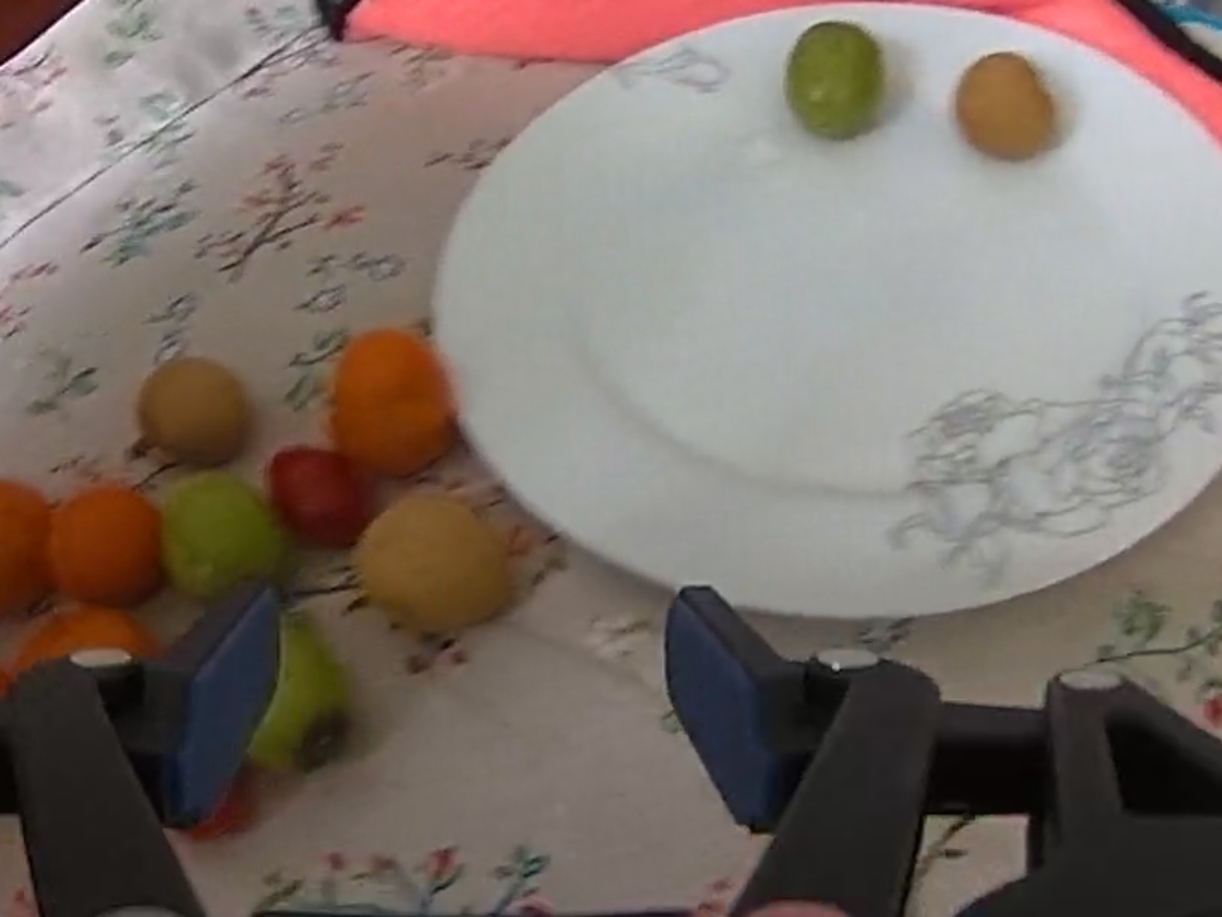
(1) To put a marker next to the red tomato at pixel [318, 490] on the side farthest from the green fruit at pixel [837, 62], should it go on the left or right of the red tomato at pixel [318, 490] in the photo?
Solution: Left.
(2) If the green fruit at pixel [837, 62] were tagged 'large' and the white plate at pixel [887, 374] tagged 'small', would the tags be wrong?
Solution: Yes.
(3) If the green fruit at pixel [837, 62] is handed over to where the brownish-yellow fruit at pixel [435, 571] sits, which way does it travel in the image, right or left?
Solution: Left.
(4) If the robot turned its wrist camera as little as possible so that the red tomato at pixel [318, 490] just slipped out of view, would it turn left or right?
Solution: Right.
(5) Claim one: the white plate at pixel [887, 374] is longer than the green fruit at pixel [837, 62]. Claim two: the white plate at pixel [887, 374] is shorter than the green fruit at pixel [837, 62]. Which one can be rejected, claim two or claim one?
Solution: Claim two.
